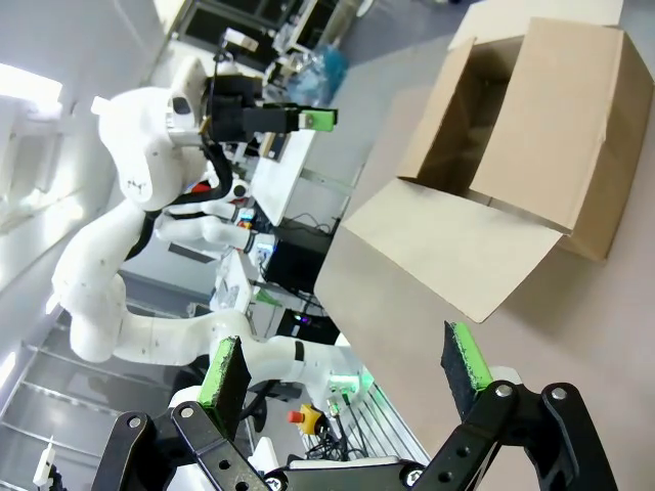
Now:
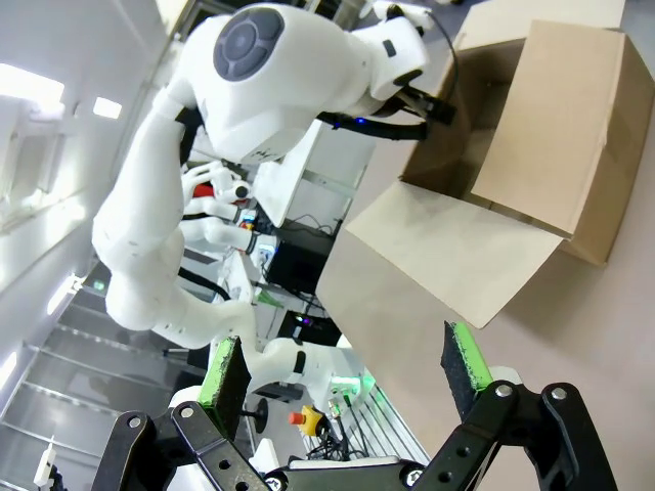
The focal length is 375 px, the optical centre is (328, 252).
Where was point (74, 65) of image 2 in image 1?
[72, 65]
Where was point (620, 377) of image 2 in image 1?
[620, 375]
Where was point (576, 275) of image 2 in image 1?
[576, 272]
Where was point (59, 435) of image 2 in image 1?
[59, 435]
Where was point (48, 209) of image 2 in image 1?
[46, 208]
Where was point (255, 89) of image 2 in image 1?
moved
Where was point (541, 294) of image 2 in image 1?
[541, 291]
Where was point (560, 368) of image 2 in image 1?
[560, 366]
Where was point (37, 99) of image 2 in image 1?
[35, 99]
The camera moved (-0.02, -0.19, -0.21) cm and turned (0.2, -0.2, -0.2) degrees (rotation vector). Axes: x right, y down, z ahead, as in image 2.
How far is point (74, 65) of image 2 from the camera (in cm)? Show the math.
In image 1: (72, 65)
Lens distortion: too large to triangulate
Depth ~ 218.8 cm
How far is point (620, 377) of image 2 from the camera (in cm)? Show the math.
In image 1: (620, 375)
Lens distortion: too large to triangulate
Depth ~ 29.3 cm
